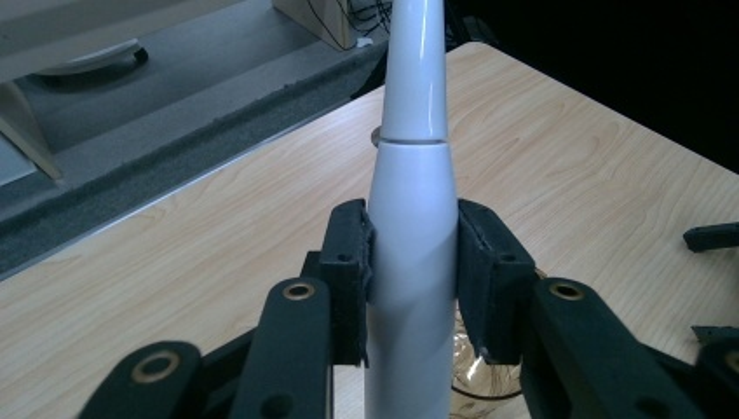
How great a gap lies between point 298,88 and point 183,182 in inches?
22.67

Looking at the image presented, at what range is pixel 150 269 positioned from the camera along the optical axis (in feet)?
1.132

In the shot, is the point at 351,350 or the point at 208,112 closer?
the point at 351,350

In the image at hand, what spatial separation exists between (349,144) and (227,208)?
0.504 feet

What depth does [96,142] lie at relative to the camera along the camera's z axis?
4.267 ft

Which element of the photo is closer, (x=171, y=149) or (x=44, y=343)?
(x=44, y=343)

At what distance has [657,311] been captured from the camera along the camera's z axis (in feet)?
1.040

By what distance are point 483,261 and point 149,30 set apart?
54.48 inches

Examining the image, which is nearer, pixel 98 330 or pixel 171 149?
pixel 98 330

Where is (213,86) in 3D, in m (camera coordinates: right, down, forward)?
(-0.615, -0.485, 1.482)

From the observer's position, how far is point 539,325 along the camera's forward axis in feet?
0.223

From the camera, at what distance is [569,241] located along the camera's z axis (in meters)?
0.359

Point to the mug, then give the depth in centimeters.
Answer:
(483, 374), 28.5 centimeters

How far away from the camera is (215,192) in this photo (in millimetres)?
398

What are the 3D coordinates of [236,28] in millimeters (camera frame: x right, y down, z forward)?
(-620, -838, 1744)

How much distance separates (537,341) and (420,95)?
0.058m

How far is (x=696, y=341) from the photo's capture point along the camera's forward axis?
0.302m

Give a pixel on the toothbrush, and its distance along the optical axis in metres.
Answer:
(412, 254), 0.092 metres

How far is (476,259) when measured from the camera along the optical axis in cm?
8.4
